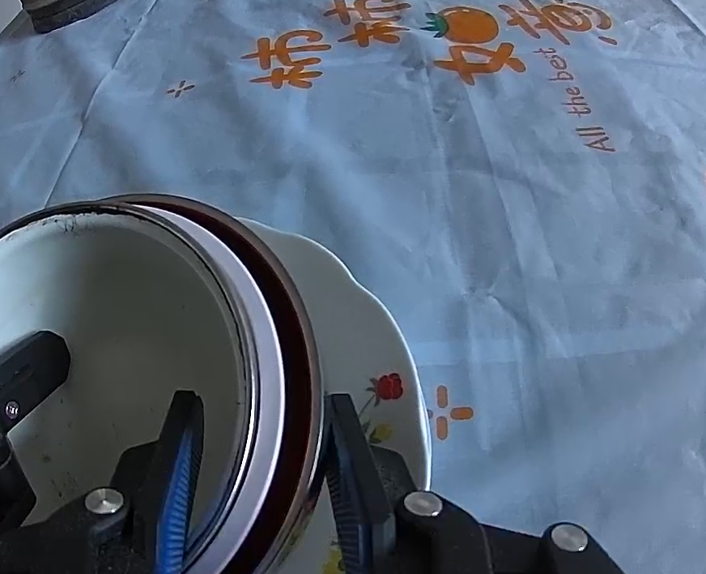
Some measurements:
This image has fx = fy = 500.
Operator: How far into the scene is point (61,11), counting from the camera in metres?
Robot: ~0.436 m.
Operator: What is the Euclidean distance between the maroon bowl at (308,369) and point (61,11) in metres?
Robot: ~0.569 m.
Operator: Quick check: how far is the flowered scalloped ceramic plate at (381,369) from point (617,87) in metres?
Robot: ~0.254 m.
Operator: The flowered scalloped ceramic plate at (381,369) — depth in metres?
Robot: ~0.147 m.
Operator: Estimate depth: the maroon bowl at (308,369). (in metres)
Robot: ~0.102 m.
